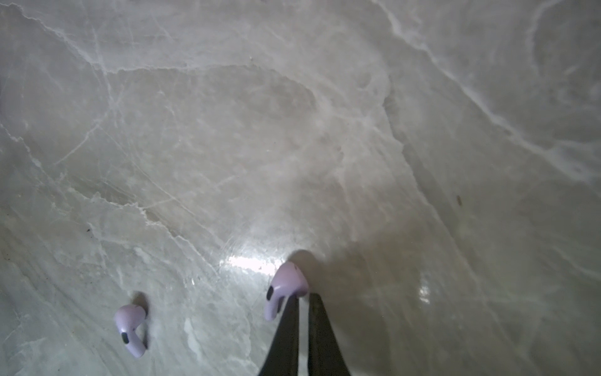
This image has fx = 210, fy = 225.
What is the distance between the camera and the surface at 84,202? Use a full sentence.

The z-distance from the camera to the surface at 84,202 is 14.5 centimeters.

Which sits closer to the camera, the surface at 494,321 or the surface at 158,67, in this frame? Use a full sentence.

Of the surface at 494,321 and the surface at 158,67, nearest the camera position is the surface at 494,321.

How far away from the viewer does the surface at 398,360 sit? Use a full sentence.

Seen from the camera, the surface at 398,360 lies at a depth of 9.5 centimeters.

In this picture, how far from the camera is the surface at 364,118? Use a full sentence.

The camera's distance to the surface at 364,118 comes out to 9.4 centimeters.

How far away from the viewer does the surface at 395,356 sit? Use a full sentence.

The image puts the surface at 395,356 at a depth of 9.5 centimeters.

